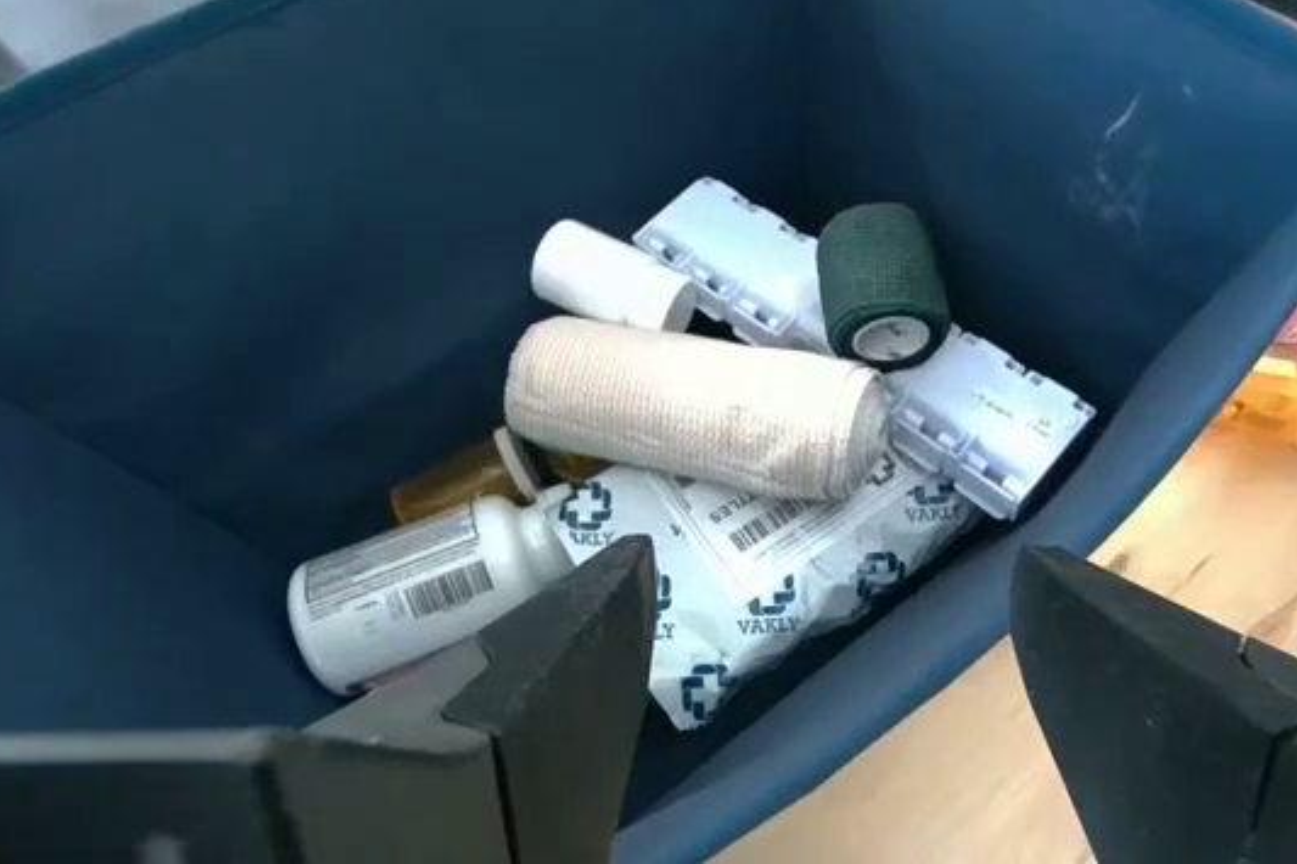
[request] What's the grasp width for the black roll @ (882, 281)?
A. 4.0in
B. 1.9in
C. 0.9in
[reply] B. 1.9in
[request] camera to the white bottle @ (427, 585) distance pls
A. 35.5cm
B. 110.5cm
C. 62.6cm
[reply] A. 35.5cm
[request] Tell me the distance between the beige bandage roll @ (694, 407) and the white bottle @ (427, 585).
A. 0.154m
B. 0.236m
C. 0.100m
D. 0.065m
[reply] A. 0.154m
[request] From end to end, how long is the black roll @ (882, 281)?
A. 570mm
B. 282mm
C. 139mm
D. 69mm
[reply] D. 69mm
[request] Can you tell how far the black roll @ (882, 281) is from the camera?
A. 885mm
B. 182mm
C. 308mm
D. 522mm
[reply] C. 308mm
